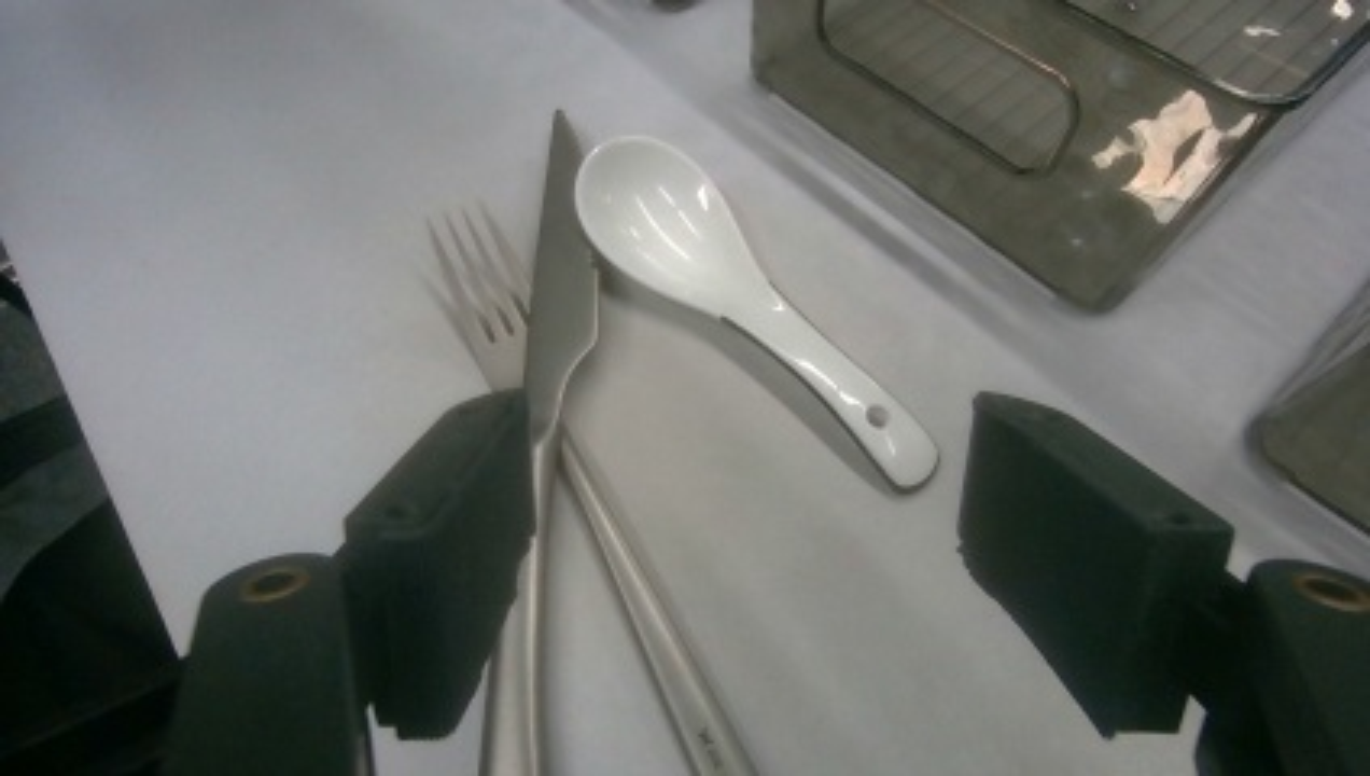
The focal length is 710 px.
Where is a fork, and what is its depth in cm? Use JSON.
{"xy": [483, 266], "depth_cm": 22.3}
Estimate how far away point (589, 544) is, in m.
0.179
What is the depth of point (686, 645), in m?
0.166
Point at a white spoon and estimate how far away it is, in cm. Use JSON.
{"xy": [654, 211], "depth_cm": 21.4}
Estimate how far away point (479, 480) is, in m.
0.078
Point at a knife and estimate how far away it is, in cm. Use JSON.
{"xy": [563, 315], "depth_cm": 20.0}
